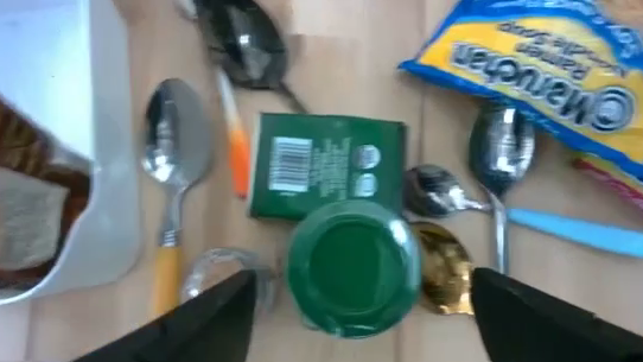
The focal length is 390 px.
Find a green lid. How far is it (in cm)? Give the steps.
Pixel: (354, 265)
Edges: (354, 201), (354, 337)
Size in the image = 337 - 201 = 136 px
Actual size: about 4.3 cm
Depth = focal length * actual size / size in the image = 390 * 4.3 / 136 = 12.3 cm
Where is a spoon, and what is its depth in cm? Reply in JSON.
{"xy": [179, 147], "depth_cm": 21.9}
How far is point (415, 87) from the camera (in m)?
0.246
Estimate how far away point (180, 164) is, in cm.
22.2
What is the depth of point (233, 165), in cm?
23.3
